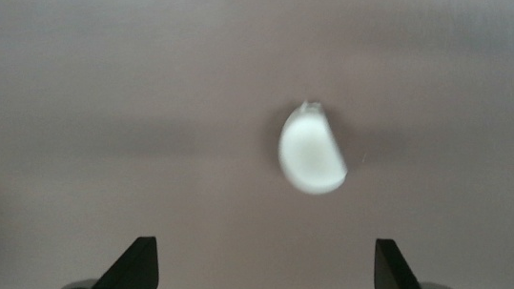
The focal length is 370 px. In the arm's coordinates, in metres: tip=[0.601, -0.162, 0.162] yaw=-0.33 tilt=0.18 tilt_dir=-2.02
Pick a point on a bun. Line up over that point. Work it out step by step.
Bun: at (313, 150)
Where the gripper would land: (278, 157)
Gap right in the picture ≈ 0.026 m
Gap up in the picture ≈ 0.008 m
Picture right, in the arm's axes = (cos(yaw), sin(yaw)) = (cos(-0.33), sin(-0.33)) = (0.946, -0.324)
Picture up, in the arm's axes = (-sin(yaw), cos(yaw)) = (0.324, 0.946)
Move = gap right × picture right + gap up × picture up = 0.026 × (0.946, -0.324) + 0.008 × (0.324, 0.946) = (0.027, -0.001) m
Target = tip + move = (0.601, -0.162) + (0.027, -0.001) = (0.628, -0.163) m
Length of the move = √(0.027² + (-0.001)²) = 0.027 m
Already lined up (within 0.02 m)? 0.027 ≥ 0.02, so no
